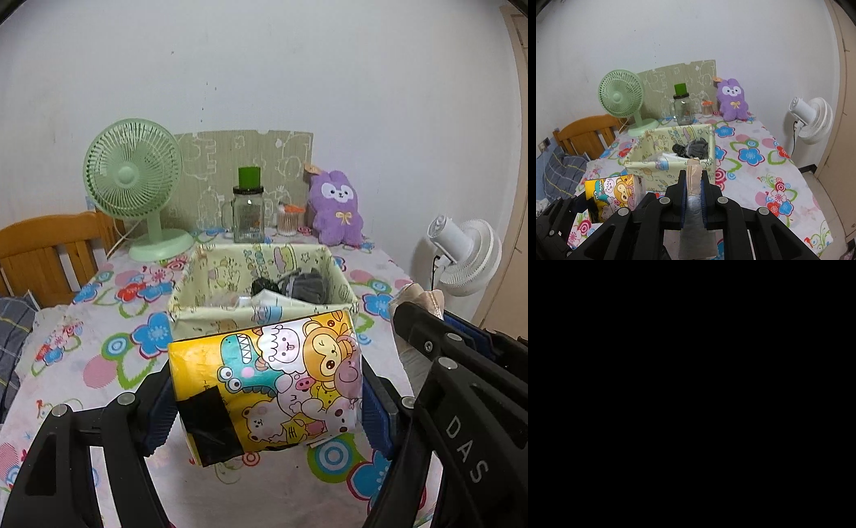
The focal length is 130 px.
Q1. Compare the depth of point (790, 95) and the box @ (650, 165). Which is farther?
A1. point (790, 95)

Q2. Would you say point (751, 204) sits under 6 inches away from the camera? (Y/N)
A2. N

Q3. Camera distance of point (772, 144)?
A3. 15.7 inches

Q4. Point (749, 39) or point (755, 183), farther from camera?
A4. point (749, 39)

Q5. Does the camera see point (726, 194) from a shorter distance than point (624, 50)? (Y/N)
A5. Y

